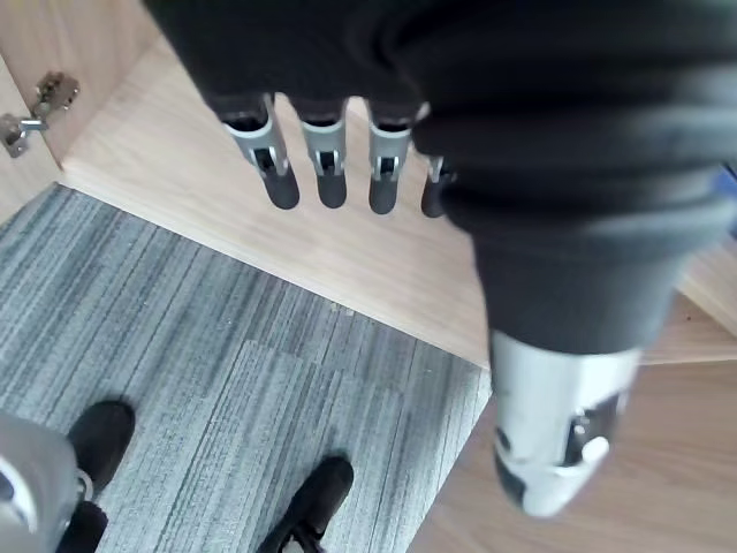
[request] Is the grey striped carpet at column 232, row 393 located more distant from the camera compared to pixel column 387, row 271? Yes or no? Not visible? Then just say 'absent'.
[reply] No.
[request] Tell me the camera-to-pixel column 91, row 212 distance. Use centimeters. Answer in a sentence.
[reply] Pixel column 91, row 212 lies at roughly 49.3cm from the camera.
